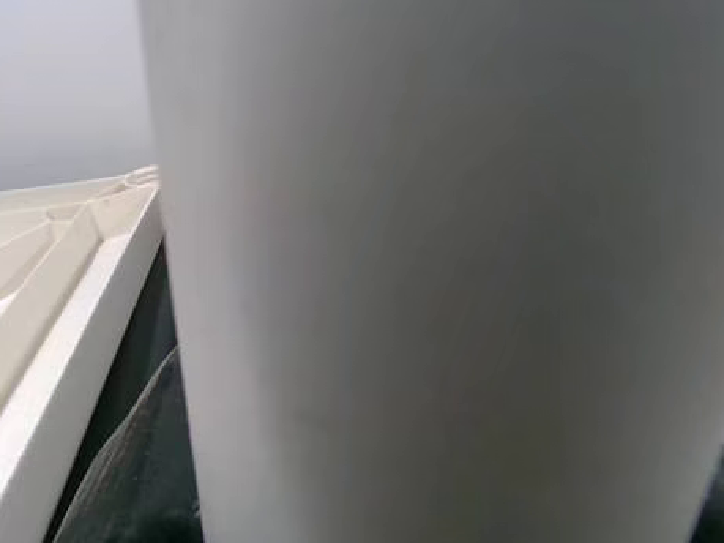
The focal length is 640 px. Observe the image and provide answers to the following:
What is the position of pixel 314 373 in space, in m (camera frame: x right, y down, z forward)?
(-0.004, 0.008, 0.051)

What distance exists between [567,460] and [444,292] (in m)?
0.019

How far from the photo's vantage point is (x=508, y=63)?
0.132 feet

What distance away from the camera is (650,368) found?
0.052 m

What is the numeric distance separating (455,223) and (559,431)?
21 millimetres

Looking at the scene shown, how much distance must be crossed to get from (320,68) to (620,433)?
0.126 feet

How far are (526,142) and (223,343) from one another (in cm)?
2.9

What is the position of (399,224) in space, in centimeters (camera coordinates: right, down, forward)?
(0.3, -0.3, 4.5)

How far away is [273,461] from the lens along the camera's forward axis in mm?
56

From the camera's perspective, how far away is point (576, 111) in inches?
1.63

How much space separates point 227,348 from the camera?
54 mm

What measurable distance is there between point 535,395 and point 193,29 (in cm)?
3.8

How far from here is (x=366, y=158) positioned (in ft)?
0.144

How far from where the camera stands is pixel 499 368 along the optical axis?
1.96 inches

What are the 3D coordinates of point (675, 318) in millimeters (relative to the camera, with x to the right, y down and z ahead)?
(24, 4, 50)

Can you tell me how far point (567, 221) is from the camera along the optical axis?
0.045 m

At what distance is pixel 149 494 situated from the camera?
60mm
